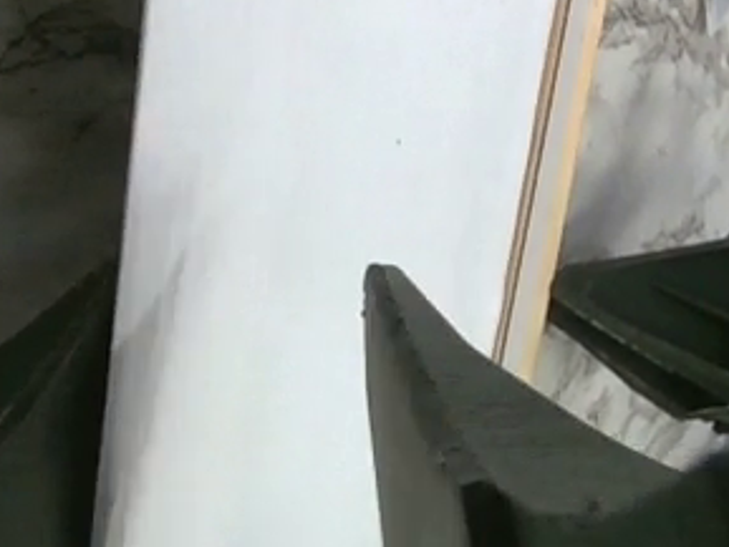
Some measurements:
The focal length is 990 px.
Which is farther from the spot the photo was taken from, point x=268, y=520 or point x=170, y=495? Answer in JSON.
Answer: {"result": "point x=268, y=520"}
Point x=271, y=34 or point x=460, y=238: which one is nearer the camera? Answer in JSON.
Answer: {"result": "point x=271, y=34"}
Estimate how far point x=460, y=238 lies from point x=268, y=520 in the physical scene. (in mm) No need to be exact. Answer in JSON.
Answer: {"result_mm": 122}
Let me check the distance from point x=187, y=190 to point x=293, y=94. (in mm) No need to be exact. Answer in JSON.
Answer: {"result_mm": 45}
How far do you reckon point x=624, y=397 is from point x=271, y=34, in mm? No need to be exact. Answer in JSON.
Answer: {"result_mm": 390}
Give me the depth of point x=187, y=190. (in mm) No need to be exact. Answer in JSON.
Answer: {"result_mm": 213}
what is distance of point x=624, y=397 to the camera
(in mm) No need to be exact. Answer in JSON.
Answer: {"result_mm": 561}
